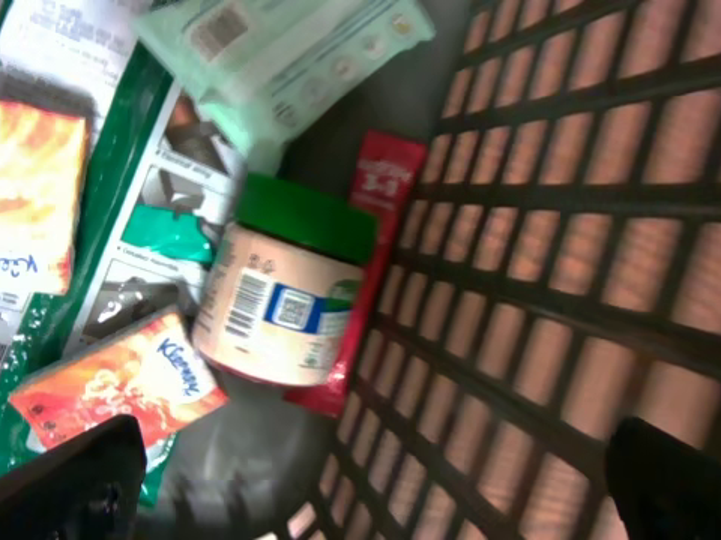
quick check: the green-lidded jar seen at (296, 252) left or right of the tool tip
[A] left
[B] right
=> A
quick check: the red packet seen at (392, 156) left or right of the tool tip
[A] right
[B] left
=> A
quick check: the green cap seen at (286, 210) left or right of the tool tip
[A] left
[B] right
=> A
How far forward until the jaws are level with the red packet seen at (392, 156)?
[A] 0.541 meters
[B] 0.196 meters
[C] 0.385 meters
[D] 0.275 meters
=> B
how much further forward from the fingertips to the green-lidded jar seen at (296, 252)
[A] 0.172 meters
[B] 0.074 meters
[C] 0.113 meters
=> C
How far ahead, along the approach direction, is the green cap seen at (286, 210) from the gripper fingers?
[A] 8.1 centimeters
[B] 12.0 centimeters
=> B
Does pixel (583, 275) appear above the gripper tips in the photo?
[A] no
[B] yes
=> B
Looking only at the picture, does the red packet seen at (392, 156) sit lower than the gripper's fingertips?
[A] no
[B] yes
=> A
